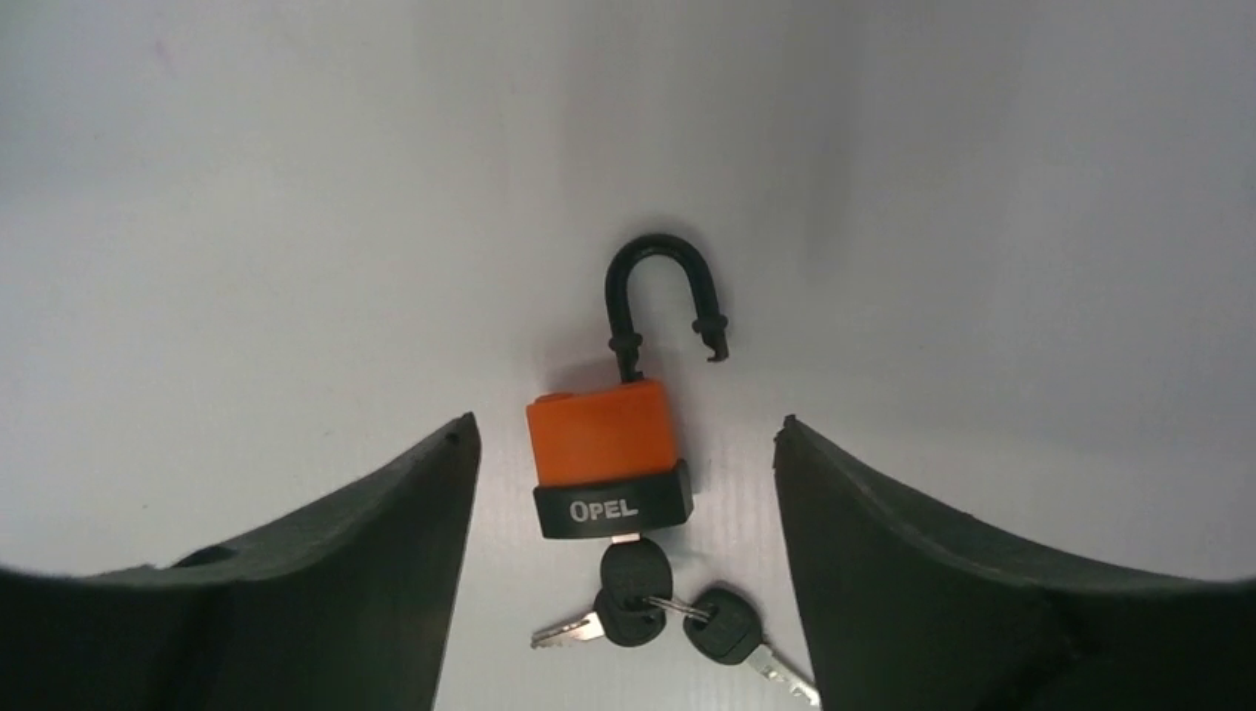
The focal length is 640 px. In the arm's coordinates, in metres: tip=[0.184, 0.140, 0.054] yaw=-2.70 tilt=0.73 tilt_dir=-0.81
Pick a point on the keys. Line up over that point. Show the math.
Keys: at (653, 615)
Spot straight below the gripper: (660, 391)
Gap right in the image ~ -0.002 m
Gap up in the image ~ -0.075 m
Image right, in the arm's axes = (cos(yaw), sin(yaw)) = (cos(-2.70), sin(-2.70)) = (-0.904, -0.427)
Image up, in the arm's axes = (-sin(yaw), cos(yaw)) = (0.427, -0.904)
Move = gap right * image right + gap up * image up = -0.002 * (-0.904, -0.427) + (-0.075) * (0.427, -0.904) = (-0.030, 0.069) m
Target = tip + move = (0.184, 0.140) + (-0.030, 0.069) = (0.154, 0.209) m
Length of the move = sqrt((-0.030)**2 + 0.069**2) = 0.075 m
Already lined up (within 0.02 m)? 0.075 >= 0.02, so no
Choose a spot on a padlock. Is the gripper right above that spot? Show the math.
Padlock: at (609, 445)
Spot straight below the gripper: (660, 391)
Gap right in the image ~ -0.014 m
Gap up in the image ~ -0.016 m
Image right, in the arm's axes = (cos(yaw), sin(yaw)) = (cos(-2.70), sin(-2.70)) = (-0.904, -0.427)
Image up, in the arm's axes = (-sin(yaw), cos(yaw)) = (0.427, -0.904)
Move = gap right * image right + gap up * image up = -0.014 * (-0.904, -0.427) + (-0.016) * (0.427, -0.904) = (0.006, 0.020) m
Target = tip + move = (0.184, 0.140) + (0.006, 0.020) = (0.190, 0.160) m
Length of the move = sqrt(0.006**2 + 0.020**2) = 0.021 m
Lined up (within 0.02 m)? 0.021 >= 0.02, so no
